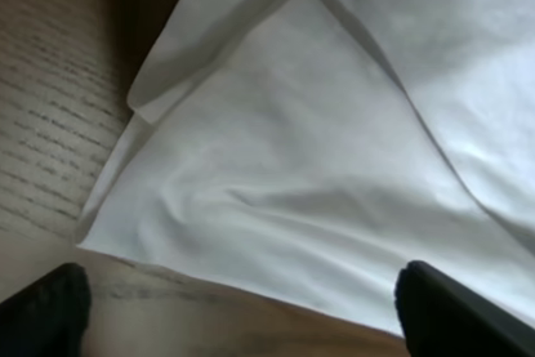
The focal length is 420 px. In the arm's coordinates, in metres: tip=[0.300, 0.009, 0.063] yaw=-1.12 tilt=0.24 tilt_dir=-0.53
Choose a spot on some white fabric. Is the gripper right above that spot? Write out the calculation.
White fabric: at (391, 94)
Going straight down, the gripper lands at: (204, 160)
Offset right in the image ≈ 0.076 m
Offset up in the image ≈ 0.024 m
Image right, in the arm's axes = (cos(yaw), sin(yaw)) = (cos(-1.12), sin(-1.12)) = (0.436, -0.900)
Image up, in the arm's axes = (-sin(yaw), cos(yaw)) = (0.900, 0.436)
Move = offset right * image right + offset up * image up = 0.076 * (0.436, -0.900) + 0.024 * (0.900, 0.436) = (0.055, -0.058) m
New position = tip + move = (0.300, 0.009) + (0.055, -0.058) = (0.355, -0.049) m
Distance to move = sqrt(0.055^2 + (-0.058)^2) = 0.080 m
Lined up (within 0.02 m)? 0.080 >= 0.02, so no
